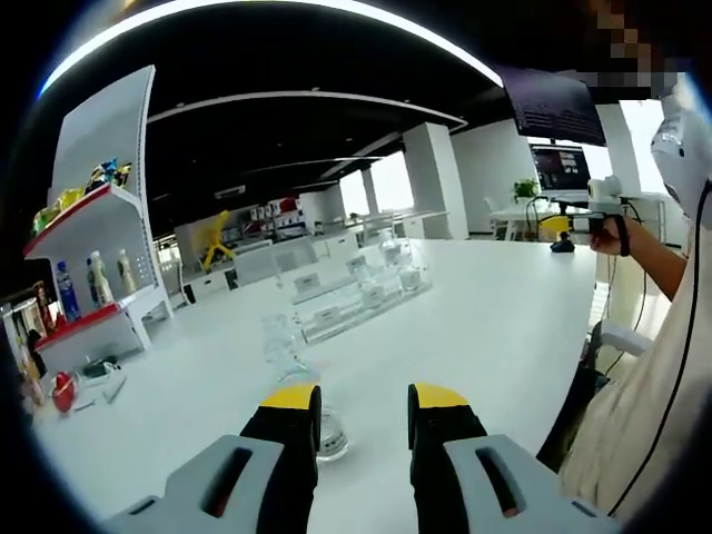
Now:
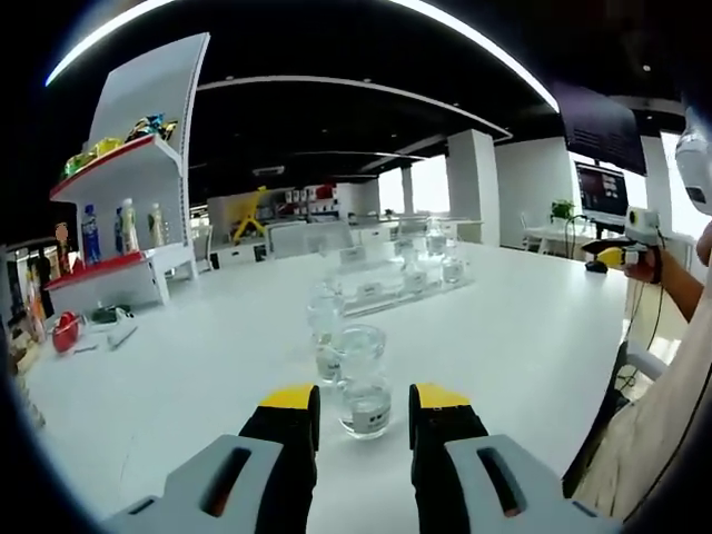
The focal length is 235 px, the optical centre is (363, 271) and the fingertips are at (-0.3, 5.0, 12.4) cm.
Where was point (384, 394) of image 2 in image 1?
[333, 423]
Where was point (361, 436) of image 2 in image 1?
[325, 458]
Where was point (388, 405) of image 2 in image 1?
[340, 432]
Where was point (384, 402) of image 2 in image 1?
[334, 430]
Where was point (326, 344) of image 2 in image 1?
[291, 373]
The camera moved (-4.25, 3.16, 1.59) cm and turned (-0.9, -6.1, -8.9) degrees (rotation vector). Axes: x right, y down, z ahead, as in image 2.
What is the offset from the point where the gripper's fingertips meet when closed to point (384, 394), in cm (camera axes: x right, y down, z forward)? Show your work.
Same point in image 1: (333, 423)
Lens distortion: too large to triangulate
Depth by eye ≈ 15.9 cm
Right of the camera ≈ 1.6 cm
Down from the camera ≈ 9.3 cm
Offset = (right, down, depth) - fingertips = (1.6, 9.3, 15.9) - (-0.3, 5.0, 12.4) = (1.9, 4.3, 3.5) cm
Between the fingers? no
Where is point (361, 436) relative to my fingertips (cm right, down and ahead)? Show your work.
Same point in image 1: (325, 458)
Lens distortion: too large to triangulate
Depth by eye ≈ 15.8 cm
Right of the camera ≈ -0.2 cm
Down from the camera ≈ 13.6 cm
Offset = (right, down, depth) - fingertips = (-0.2, 13.6, 15.8) - (-0.3, 5.0, 12.4) = (0.1, 8.6, 3.4) cm
Between the fingers? no
